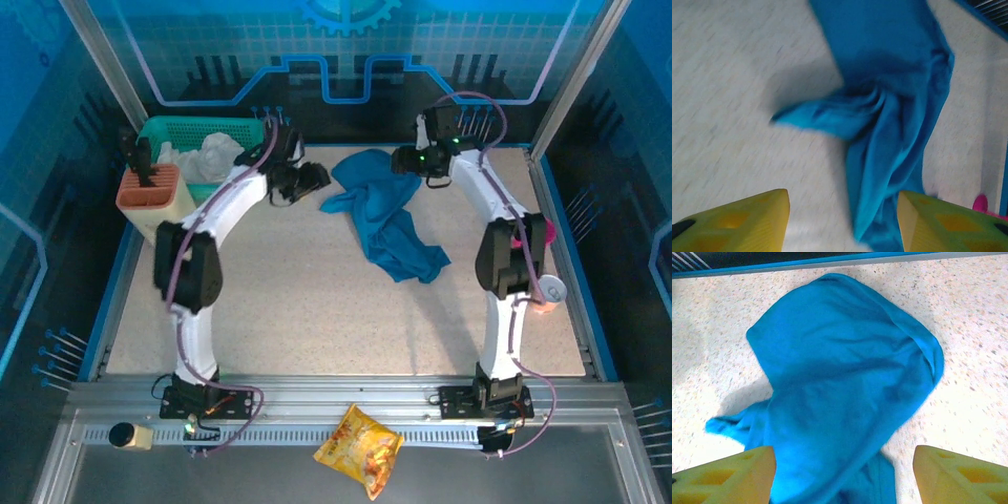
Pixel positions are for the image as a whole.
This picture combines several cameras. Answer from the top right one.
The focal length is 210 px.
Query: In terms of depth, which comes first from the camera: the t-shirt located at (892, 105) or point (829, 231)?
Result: The t-shirt located at (892, 105)
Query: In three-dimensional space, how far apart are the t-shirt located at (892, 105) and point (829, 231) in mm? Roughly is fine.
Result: 181 mm
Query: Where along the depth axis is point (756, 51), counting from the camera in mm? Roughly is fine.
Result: 206 mm
